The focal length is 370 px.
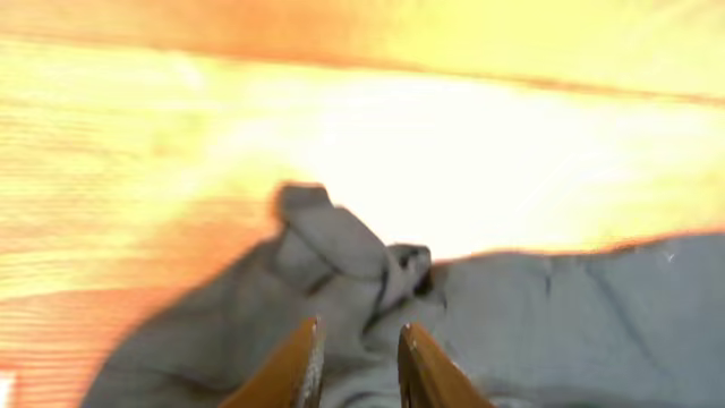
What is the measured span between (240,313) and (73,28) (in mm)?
223

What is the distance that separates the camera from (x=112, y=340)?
0.738ft

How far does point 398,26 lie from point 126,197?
0.215 metres

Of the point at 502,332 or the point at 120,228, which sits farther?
the point at 502,332

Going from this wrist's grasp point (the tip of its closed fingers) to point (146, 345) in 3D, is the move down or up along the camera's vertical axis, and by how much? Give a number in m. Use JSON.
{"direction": "down", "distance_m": 0.053}

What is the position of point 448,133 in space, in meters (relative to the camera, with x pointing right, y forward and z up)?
(0.065, 0.286, 0.056)

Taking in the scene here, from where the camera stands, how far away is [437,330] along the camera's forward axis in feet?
0.849

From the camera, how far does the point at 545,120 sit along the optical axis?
0.992 ft

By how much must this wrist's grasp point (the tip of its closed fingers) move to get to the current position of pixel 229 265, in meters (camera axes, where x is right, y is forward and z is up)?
(-0.088, 0.149, -0.006)

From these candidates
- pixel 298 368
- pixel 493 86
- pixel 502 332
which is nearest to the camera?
pixel 298 368

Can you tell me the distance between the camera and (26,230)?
227 millimetres

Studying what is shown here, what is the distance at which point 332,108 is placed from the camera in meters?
0.273

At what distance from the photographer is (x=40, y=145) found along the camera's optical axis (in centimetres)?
23.6

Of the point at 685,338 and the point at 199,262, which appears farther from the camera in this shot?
the point at 685,338

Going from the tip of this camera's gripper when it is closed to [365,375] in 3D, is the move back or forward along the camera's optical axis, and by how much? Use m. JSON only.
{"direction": "forward", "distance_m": 0.144}

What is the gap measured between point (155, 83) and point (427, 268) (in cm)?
23.1

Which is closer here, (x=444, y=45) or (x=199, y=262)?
(x=199, y=262)

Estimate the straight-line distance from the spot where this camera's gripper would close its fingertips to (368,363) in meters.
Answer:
0.162

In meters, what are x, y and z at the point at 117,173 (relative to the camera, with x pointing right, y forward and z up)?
(-0.163, 0.241, 0.021)

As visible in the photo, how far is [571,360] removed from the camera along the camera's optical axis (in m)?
0.272

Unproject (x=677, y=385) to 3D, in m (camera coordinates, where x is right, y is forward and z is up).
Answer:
(0.244, 0.284, -0.141)

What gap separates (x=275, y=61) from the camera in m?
0.271

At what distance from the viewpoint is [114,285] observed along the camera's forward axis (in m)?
0.230

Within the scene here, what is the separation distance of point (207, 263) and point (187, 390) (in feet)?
0.258

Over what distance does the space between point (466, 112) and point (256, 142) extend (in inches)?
6.39

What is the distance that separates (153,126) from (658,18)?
1.198 feet

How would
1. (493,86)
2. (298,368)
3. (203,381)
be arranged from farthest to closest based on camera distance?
(493,86) > (203,381) > (298,368)
